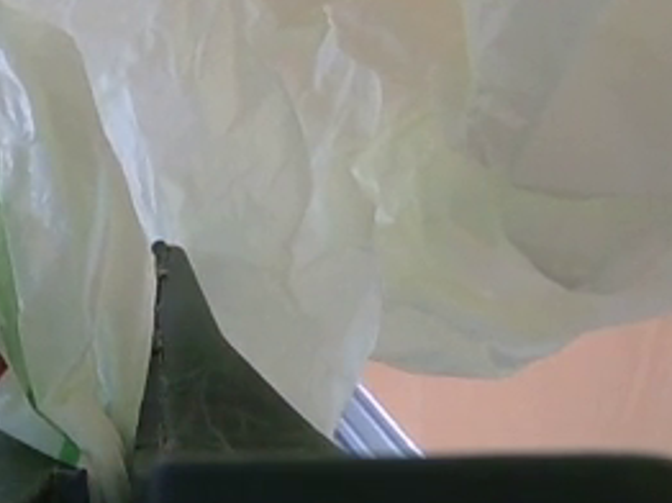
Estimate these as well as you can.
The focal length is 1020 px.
For point (91, 265) versus point (560, 419), the deeper object is point (560, 419).
The estimated depth of point (160, 401) from the camera is 9.0 cm.
Straight-line distance, point (578, 370) to point (60, 429): 28.9 cm.
Compared with point (60, 429), point (578, 370) is farther from the lens by 27.0 cm.
Point (442, 434) is at a depth of 46.9 cm.
Point (37, 450) is at a depth of 7.9 cm.
Taking depth into account, point (91, 265) and point (560, 419) are 30.3 cm apart.
